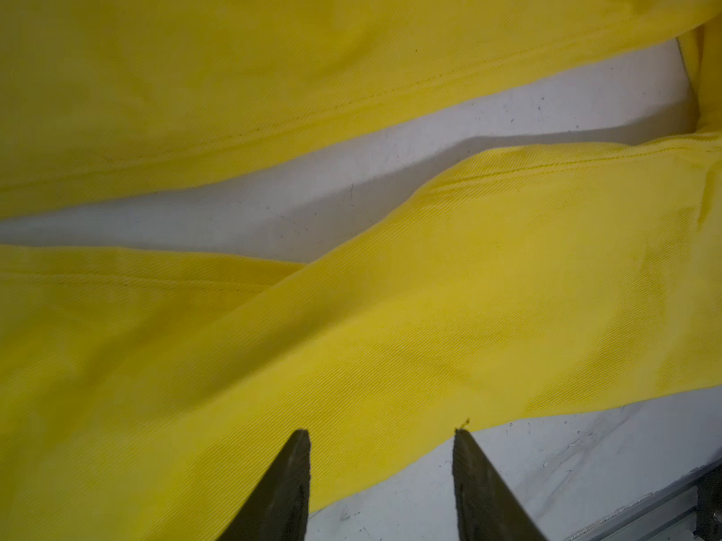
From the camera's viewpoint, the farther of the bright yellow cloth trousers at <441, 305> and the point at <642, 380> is the point at <642, 380>.
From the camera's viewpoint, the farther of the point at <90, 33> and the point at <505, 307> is the point at <505, 307>.
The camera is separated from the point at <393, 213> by 154 millimetres.
